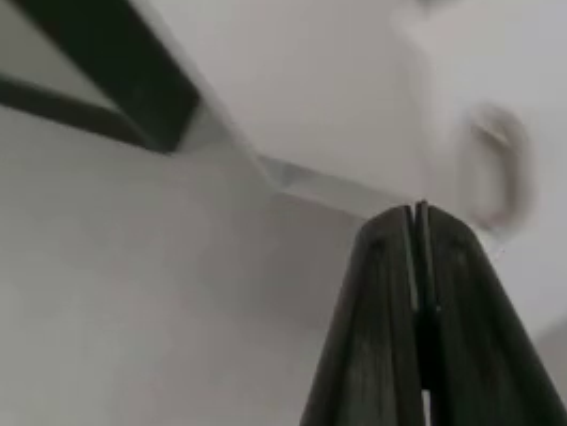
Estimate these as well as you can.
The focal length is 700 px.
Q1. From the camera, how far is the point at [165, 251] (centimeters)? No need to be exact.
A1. About 113 cm.

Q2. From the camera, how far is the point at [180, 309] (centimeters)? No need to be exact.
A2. About 109 cm.

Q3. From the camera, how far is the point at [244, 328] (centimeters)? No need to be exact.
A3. About 105 cm.

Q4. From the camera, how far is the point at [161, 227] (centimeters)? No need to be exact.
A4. About 115 cm.

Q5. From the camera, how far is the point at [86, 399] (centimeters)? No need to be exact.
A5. About 111 cm.

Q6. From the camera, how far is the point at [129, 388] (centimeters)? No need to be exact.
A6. About 109 cm.

